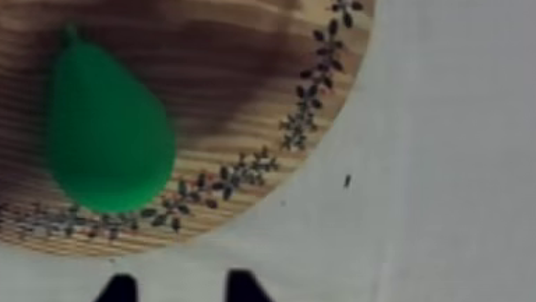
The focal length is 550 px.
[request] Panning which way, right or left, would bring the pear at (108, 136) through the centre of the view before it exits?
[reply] Left
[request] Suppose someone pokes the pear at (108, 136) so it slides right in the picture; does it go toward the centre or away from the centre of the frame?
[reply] Toward the centre
